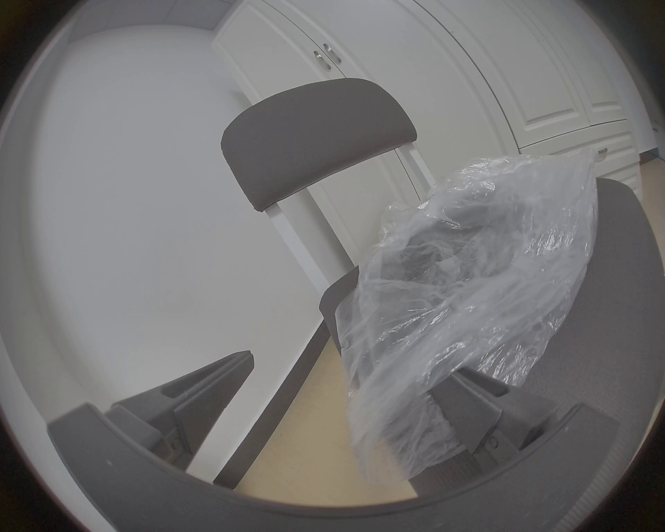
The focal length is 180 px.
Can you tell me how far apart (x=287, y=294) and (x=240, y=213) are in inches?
16.50

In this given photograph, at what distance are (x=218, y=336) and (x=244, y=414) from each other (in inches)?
11.83

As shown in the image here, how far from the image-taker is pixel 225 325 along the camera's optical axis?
0.559 m

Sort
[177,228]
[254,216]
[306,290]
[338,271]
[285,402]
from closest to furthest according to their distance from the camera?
[177,228]
[285,402]
[254,216]
[306,290]
[338,271]

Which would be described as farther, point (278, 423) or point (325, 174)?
point (278, 423)

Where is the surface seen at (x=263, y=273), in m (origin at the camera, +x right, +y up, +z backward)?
(-0.294, -0.030, -0.733)

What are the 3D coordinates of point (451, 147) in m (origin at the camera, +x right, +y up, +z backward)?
(0.387, 0.388, -0.448)

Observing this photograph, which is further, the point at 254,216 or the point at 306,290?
the point at 306,290

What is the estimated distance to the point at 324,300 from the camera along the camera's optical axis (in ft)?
0.904

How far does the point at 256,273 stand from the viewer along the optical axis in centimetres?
71.3

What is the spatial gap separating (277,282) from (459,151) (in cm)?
85.7

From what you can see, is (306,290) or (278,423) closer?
(278,423)

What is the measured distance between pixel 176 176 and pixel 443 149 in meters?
0.985

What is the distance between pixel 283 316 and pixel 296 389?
0.322m

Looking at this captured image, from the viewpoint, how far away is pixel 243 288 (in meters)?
0.652

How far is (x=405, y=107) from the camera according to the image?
438 millimetres

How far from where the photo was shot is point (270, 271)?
2.508 ft

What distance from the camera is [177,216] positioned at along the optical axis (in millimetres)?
514

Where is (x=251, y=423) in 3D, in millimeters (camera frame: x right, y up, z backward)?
(-290, -569, -484)

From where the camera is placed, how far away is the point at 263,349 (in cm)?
63.3

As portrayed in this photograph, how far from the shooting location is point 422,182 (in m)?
0.368

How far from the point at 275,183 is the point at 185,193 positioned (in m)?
0.580

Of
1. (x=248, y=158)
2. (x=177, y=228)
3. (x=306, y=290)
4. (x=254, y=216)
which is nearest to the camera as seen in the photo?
(x=248, y=158)
